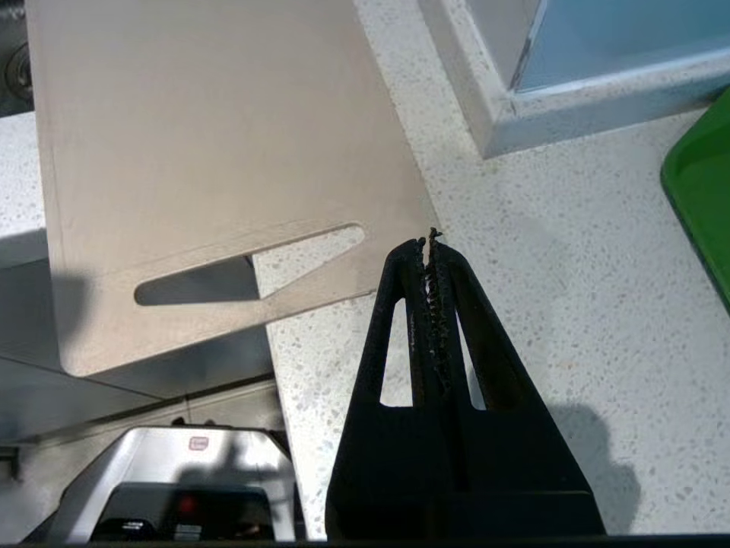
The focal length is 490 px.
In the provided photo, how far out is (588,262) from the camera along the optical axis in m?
0.310

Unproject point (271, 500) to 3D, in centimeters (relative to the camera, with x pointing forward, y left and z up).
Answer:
(87.0, 16.4, -40.3)

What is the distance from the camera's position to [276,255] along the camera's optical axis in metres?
0.320

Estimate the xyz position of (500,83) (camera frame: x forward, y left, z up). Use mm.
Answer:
(308, -88, 122)

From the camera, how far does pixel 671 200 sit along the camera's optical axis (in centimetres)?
32.1

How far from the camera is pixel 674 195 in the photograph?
1.042 ft

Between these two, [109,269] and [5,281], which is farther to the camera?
[5,281]

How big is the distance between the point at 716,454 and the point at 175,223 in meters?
0.359

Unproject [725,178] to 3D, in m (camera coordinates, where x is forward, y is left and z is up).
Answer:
(0.328, -0.252, 0.067)

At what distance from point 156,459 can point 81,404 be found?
0.582ft

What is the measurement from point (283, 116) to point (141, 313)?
0.166 m

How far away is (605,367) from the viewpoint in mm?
286

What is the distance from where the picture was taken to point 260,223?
0.325 m

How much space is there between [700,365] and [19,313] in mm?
565

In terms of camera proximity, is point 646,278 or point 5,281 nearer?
point 646,278

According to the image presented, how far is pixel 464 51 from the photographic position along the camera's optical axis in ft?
1.053

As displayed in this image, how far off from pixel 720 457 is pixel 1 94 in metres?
0.900

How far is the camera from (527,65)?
0.281m

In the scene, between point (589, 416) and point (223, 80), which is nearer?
point (589, 416)

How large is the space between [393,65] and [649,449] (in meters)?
0.309

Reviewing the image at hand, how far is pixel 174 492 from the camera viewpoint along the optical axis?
0.880 m
